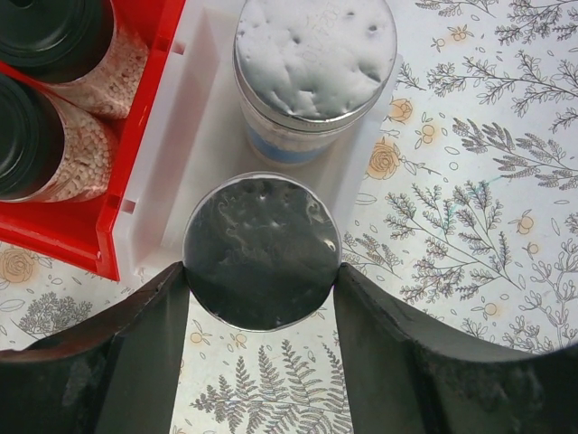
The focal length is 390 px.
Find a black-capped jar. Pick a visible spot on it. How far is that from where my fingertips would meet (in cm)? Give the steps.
Where the fingertips would meet: pixel (261, 269), depth ≈ 14.9 cm
Black-capped jar: pixel (38, 158), depth ≈ 18.4 cm
Ahead = object depth − fingertip depth = 18.4 − 14.9 = 3.5 cm
Right of the fingertips ≈ -10.6 cm
Down from the fingertips ≈ -4.8 cm
Distance = √(ahead² + right² + down²) = √(3.5² + (-10.6)² + (-4.8)²) = 12.2 cm
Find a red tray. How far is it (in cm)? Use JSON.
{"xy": [59, 230], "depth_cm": 25.1}
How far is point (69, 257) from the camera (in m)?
0.25
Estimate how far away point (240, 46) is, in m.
0.14
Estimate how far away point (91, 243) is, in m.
0.25
